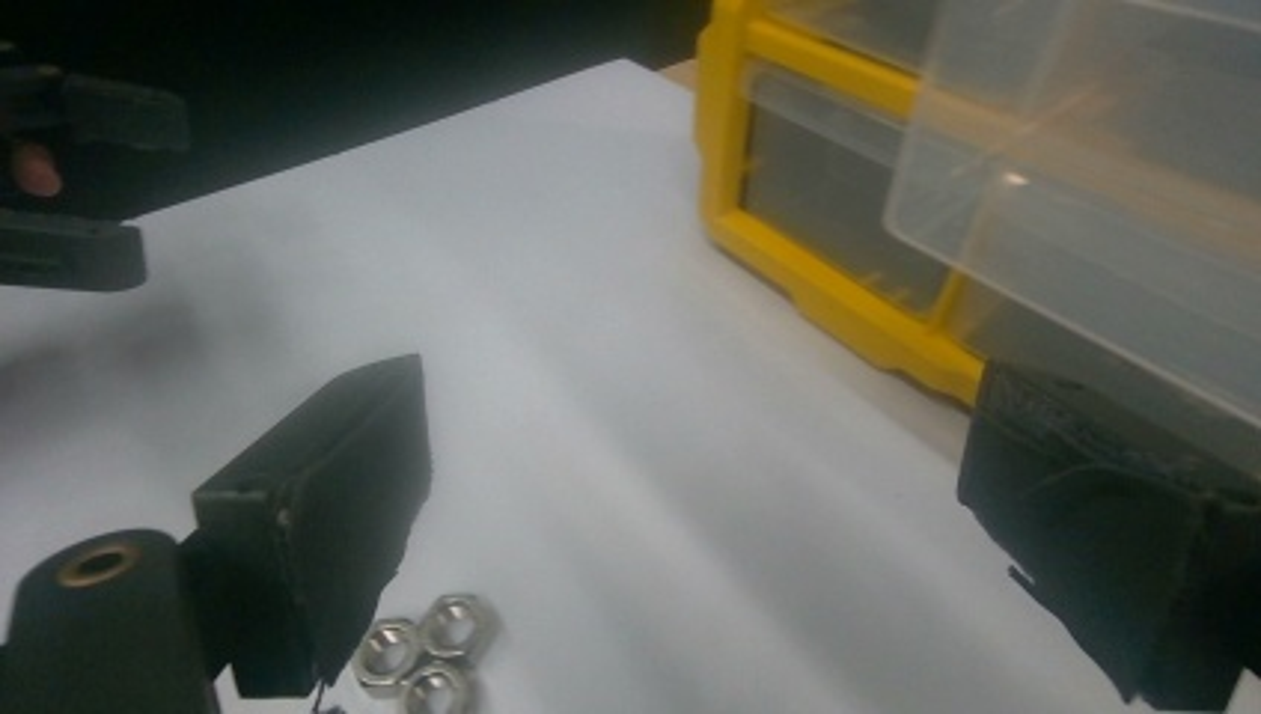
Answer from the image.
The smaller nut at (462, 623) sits two hundred twenty-two millimetres from the camera.
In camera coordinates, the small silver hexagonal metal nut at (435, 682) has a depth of two hundred eight millimetres.
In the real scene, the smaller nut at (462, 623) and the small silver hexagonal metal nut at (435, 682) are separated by twenty millimetres, point to point.
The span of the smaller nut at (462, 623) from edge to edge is twenty-two millimetres.
